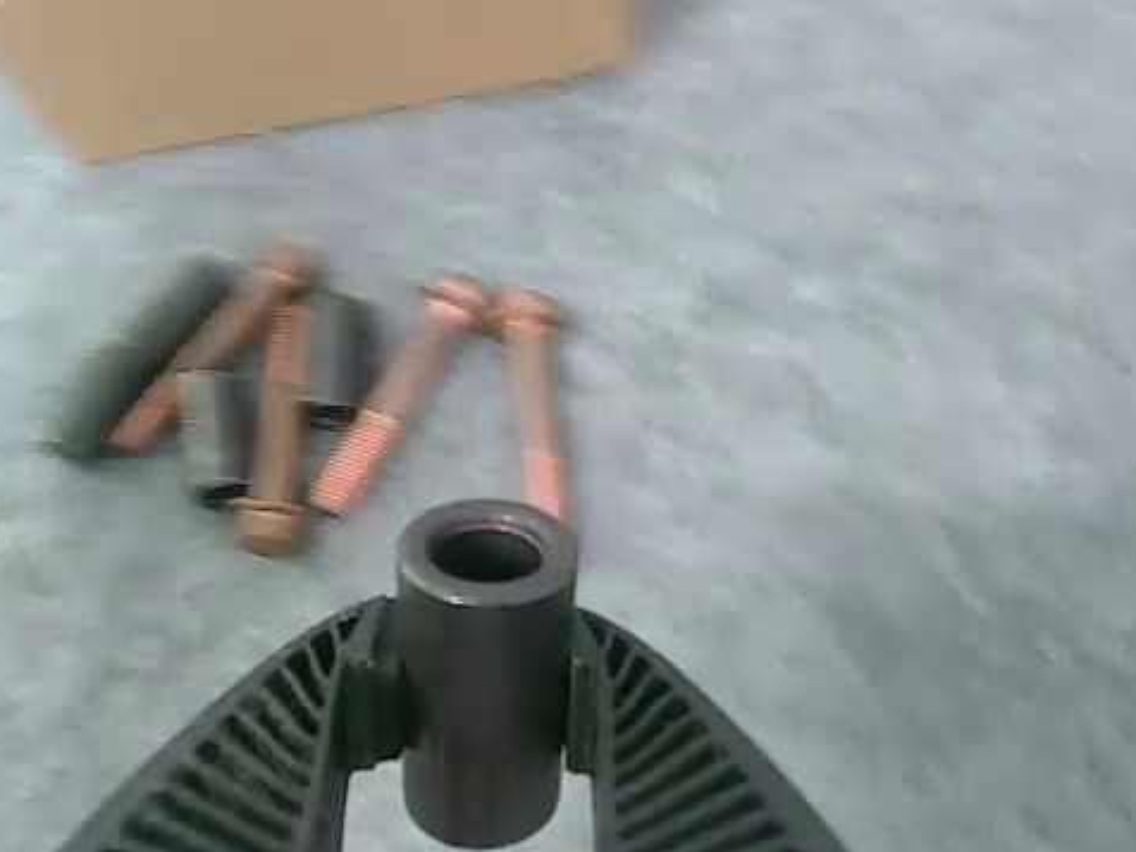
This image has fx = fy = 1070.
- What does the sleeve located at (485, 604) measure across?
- 19 millimetres.
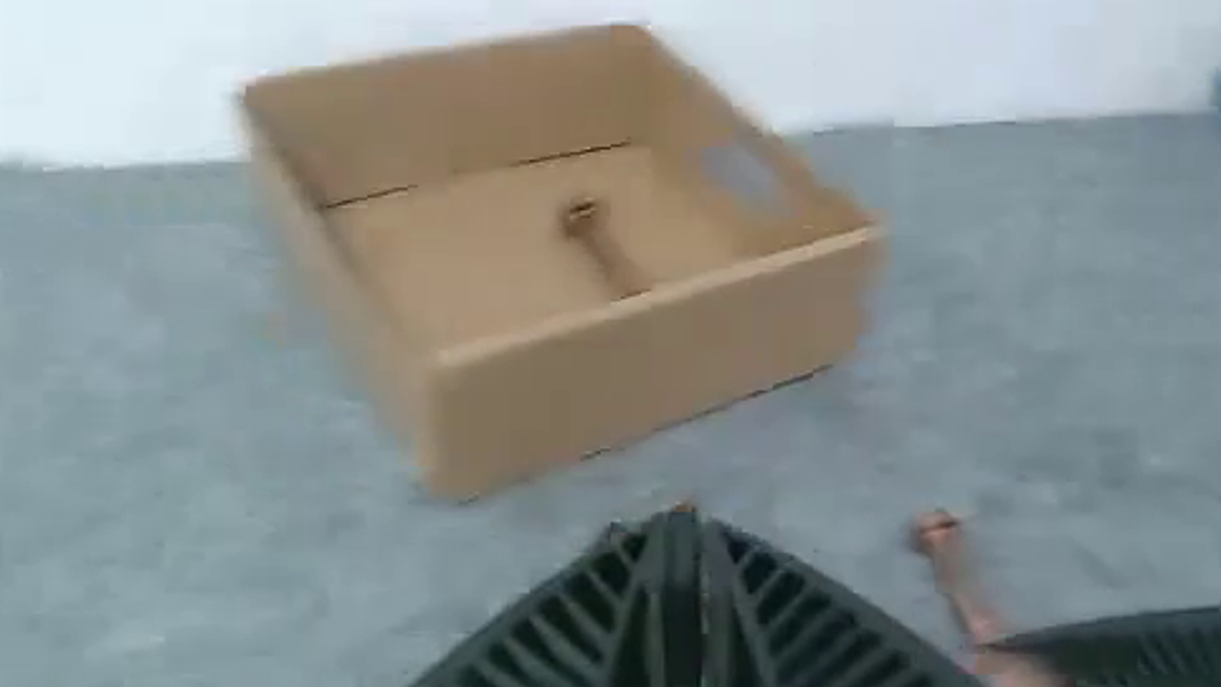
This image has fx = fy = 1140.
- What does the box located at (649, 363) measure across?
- 199 millimetres.
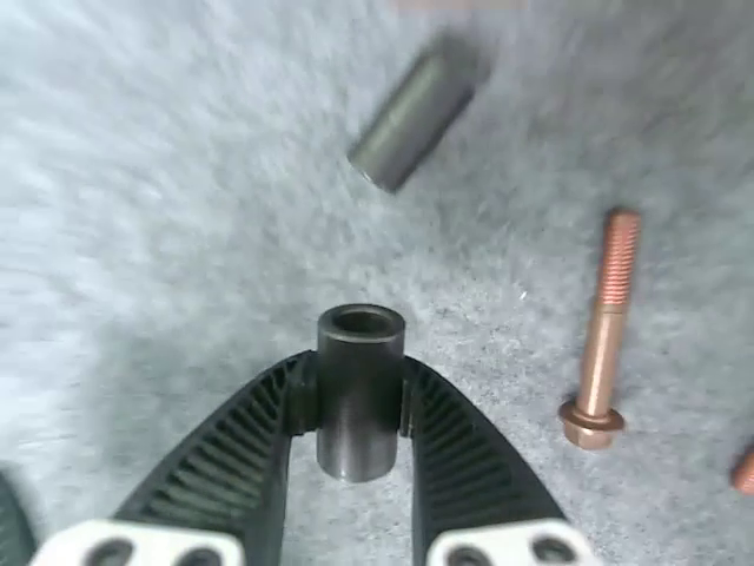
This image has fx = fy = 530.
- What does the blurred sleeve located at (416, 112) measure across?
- 17 millimetres.
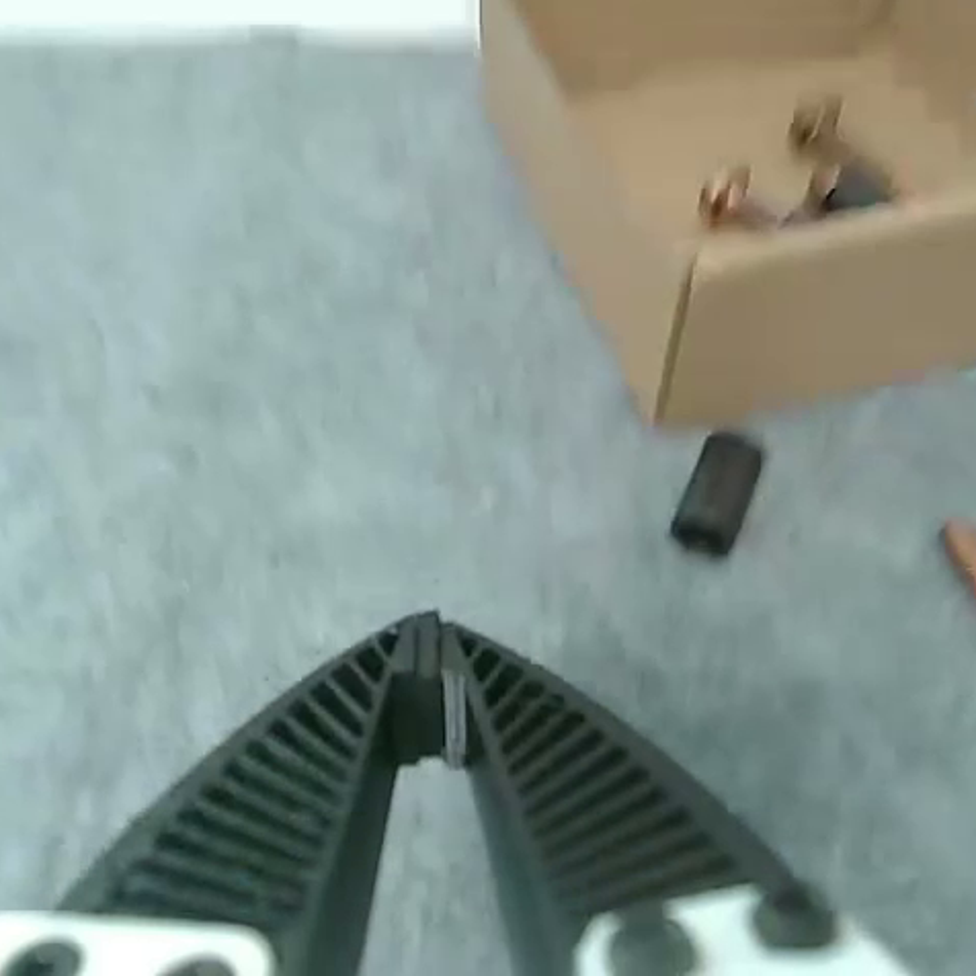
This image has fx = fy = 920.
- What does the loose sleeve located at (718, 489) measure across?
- 18 millimetres.
